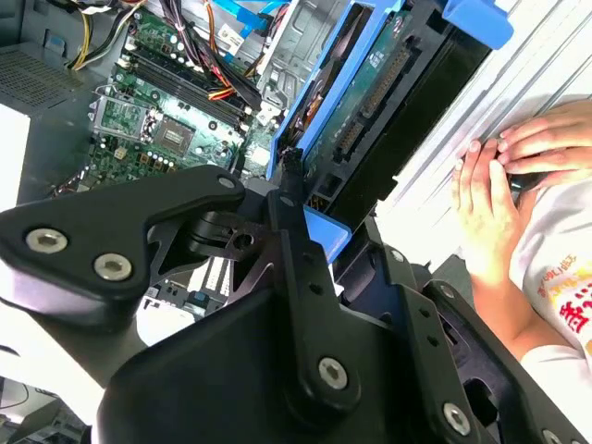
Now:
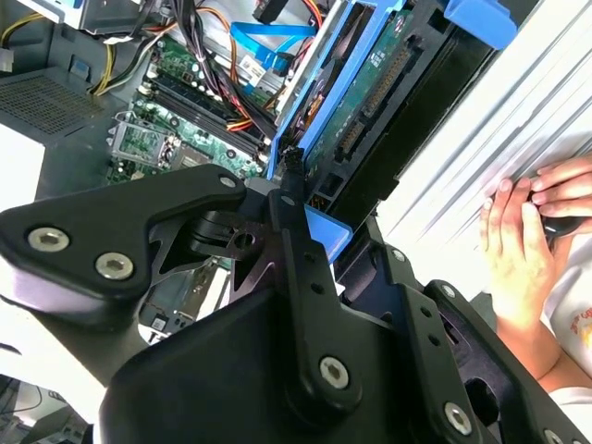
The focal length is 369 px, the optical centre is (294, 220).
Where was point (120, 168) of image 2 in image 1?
[103, 144]
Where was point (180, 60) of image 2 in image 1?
[158, 32]
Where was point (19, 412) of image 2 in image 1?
[5, 409]
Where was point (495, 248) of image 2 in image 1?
[466, 206]
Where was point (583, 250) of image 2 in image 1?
[546, 208]
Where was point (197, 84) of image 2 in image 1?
[176, 56]
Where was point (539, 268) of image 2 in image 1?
[506, 222]
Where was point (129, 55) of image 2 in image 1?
[106, 29]
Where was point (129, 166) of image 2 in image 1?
[112, 142]
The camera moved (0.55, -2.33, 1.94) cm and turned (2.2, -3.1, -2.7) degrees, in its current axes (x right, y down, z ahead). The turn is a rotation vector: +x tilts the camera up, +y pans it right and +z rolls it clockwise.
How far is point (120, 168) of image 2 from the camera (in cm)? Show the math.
In image 1: (103, 144)
Lens distortion: small
Corrected for the turn = (103, 144) rotated by (-2.2, 3.1, 2.7) degrees = (132, 152)
Parallax in y = 152 - 168 = -16 px
Pixels from centre = 152 - 220 = -68 px
Depth = (focal length * move down - pixels from centre * move ahead) / parallax = (369 * (-2.33) - (-68) * 1.94) / (-16) = (-859.77 - (-131.92)) / (-16) = -727.85 / (-16) = 45.5 cm
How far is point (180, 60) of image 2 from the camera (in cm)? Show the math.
In image 1: (158, 32)
Lens distortion: small
Corrected for the turn = (158, 32) rotated by (-2.2, 3.1, 2.7) degrees = (191, 47)
Parallax in y = 47 - 60 = -13 px
Pixels from centre = 47 - 220 = -173 px
Depth = (focal length * move down - pixels from centre * move ahead) / parallax = (369 * (-2.33) - (-173) * 1.94) / (-13) = (-859.77 - (-335.62)) / (-13) = -524.15 / (-13) = 40.3 cm
